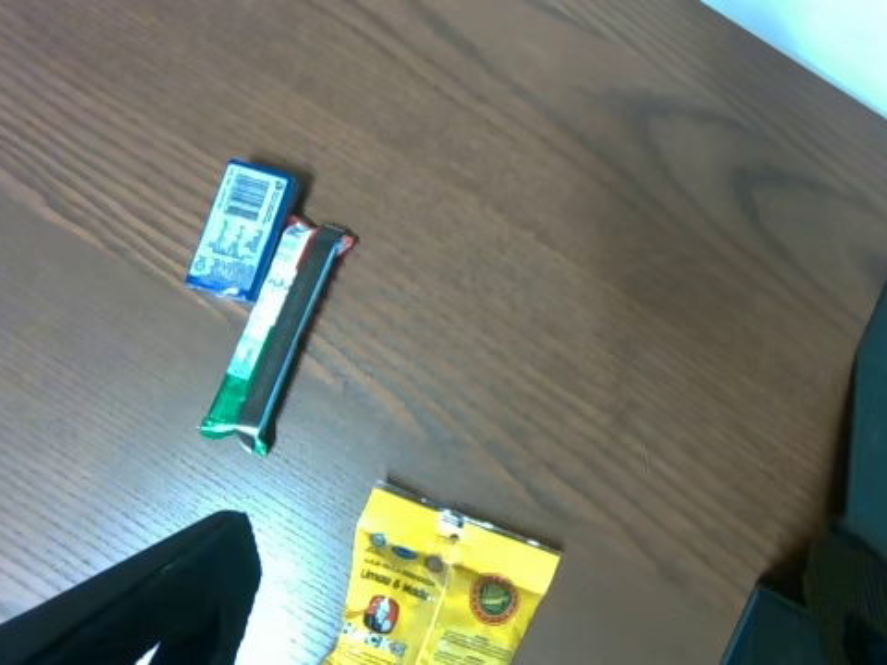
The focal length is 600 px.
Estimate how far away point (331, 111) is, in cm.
37.7
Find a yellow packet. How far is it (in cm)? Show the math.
Location: (451, 579)
Opposite edges: (351, 573), (519, 636)
Size in pixels = √((519 - 351)² + (636 - 573)²) = 179 px
True size ≈ 10.0 cm
Distance from the camera = focal length · true size / size in pixels = 600 · 10.0 / 179 = 33.5 cm
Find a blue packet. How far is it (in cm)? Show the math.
Location: (257, 191)
Opposite edges: (219, 294), (266, 166)
Size in pixels = √((266 - 219)² + (294 - 166)²) = 136 px
True size ≈ 7.9 cm
Distance from the camera = focal length · true size / size in pixels = 600 · 7.9 / 136 = 34.9 cm
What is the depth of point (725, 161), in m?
0.405
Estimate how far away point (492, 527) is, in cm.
35.0
